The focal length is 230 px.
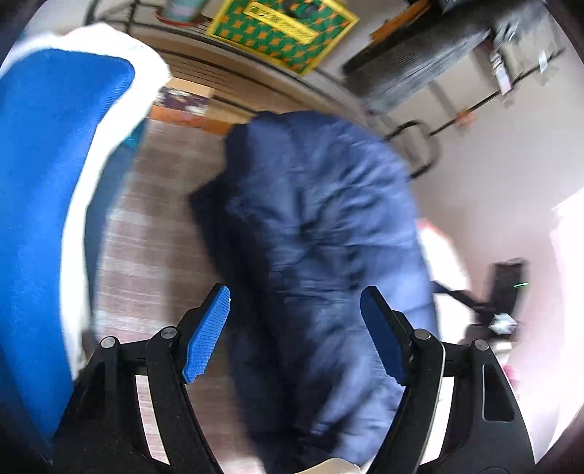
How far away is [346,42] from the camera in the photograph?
2.397 ft

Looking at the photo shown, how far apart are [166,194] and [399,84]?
2.206 ft

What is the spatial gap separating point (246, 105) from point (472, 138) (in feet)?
4.35

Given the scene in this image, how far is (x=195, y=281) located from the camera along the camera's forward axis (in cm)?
14.8

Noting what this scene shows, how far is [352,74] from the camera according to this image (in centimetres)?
52.9

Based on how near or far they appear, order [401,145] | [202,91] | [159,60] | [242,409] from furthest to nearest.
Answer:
[401,145] → [202,91] → [242,409] → [159,60]

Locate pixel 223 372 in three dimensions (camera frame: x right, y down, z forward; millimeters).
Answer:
(-49, 100, 132)

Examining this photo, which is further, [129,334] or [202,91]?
[202,91]

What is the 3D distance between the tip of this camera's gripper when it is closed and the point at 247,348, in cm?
6.0

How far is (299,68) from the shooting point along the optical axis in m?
0.55

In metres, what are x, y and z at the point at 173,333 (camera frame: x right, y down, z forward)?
(-0.045, 0.038, 0.070)

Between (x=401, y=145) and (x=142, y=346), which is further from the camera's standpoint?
(x=401, y=145)

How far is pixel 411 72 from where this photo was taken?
0.44m

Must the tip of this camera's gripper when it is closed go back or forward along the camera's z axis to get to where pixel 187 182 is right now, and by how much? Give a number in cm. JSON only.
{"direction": "forward", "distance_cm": 4.3}

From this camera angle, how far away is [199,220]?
167 millimetres

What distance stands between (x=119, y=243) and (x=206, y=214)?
74 millimetres

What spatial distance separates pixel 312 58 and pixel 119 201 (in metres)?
0.65

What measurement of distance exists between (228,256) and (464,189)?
140.6 centimetres

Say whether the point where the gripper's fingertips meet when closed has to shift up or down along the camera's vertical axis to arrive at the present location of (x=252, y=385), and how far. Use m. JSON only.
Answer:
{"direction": "down", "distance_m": 0.076}

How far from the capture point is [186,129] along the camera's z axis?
0.19 m

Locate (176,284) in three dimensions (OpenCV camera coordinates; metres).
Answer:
(-0.081, 0.037, 0.139)

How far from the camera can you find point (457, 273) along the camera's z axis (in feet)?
1.84

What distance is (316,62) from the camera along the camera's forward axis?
0.53 meters

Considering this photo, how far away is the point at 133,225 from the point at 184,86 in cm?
53.5

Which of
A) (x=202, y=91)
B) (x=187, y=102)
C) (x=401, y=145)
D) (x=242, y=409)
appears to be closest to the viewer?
(x=242, y=409)

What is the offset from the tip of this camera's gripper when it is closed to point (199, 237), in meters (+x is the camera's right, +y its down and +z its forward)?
(-0.071, -0.030, 0.031)

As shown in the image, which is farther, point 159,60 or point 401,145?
point 401,145
